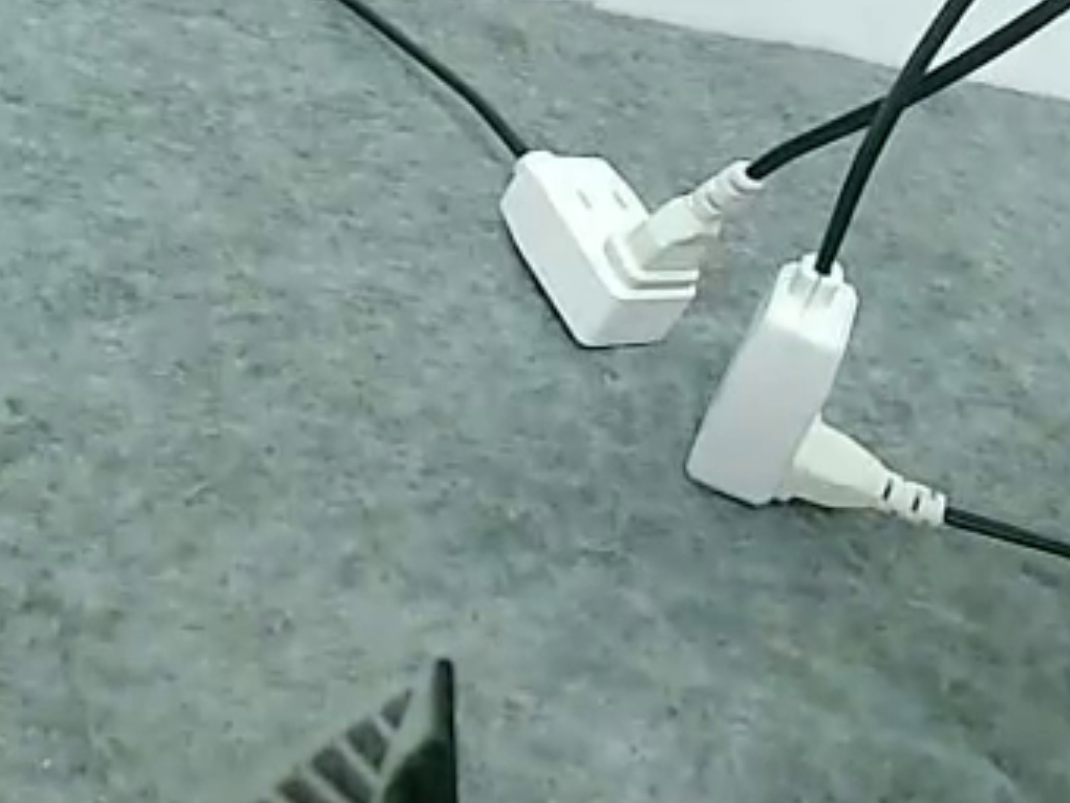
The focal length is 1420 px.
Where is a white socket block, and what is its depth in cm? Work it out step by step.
Pixel: (568, 206)
Edges: (523, 157), (659, 339)
Size in pixels = √((659 - 523)² + (339 - 157)²) = 227 px
Physical size ≈ 5.8 cm
Depth = focal length × physical size / size in pixels = 1420 × 5.8 / 227 = 36.3 cm
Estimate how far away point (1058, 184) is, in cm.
51.8
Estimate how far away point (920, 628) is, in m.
0.32
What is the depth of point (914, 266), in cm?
43.5
